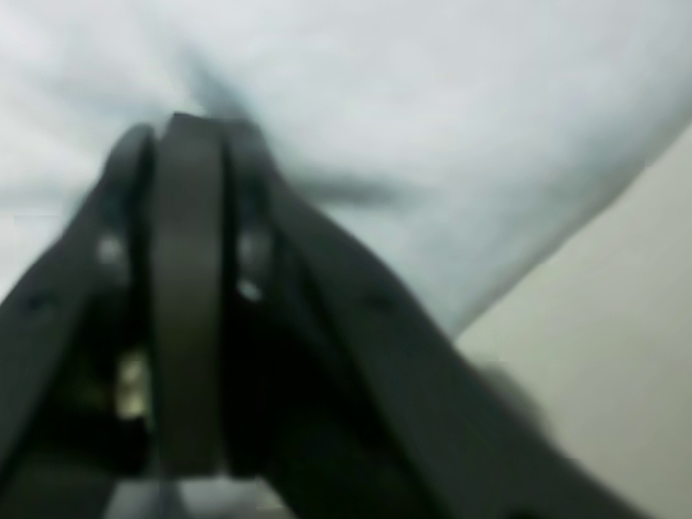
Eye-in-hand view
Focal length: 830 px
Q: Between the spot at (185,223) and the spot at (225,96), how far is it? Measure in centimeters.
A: 3.3 cm
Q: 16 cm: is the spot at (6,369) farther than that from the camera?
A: No
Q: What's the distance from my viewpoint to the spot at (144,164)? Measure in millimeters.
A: 101 mm
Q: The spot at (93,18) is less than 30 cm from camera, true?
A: Yes
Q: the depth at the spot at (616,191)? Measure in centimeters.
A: 12.3 cm
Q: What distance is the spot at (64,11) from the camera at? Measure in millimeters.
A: 115 mm
